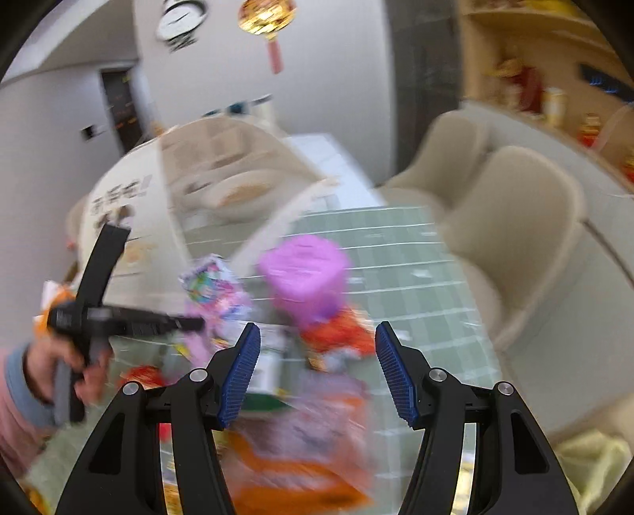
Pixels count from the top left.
The span of the pink box at pixel (304,272) from edge to edge is 8.5 cm.
The range from the camera to the pink box at pixel (304,272) is 24.2 cm.
